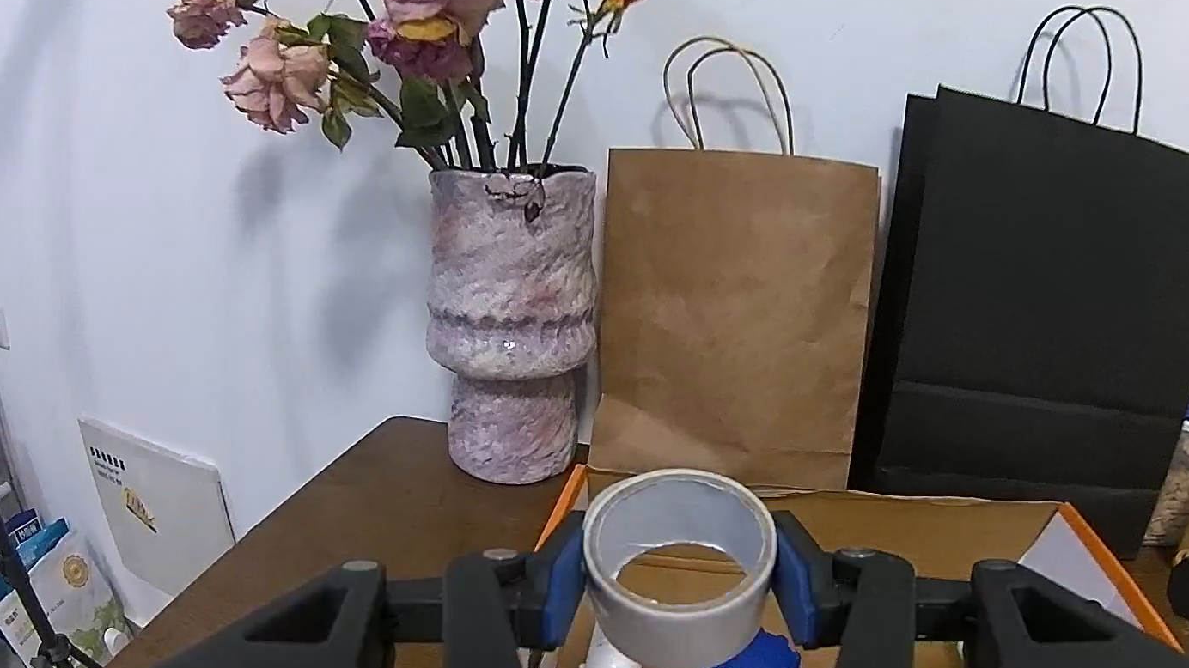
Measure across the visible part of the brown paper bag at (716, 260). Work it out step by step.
True size: about 20.3 cm
Edge pixels: (603, 249), (869, 276)
Apparent size = sqrt((869 - 603)^2 + (276 - 249)^2) = 267 px
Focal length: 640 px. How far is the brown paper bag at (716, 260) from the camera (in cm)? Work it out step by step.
Distance from the camera = focal length * true size / apparent size = 640 * 20.3 / 267 = 48.7 cm
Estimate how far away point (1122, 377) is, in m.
0.389
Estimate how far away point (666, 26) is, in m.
0.468
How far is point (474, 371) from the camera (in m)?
0.441
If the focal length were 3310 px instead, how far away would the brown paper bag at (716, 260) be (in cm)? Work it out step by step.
Distance from the camera = focal length * true size / apparent size = 3310 * 20.3 / 267 = 251.7 cm
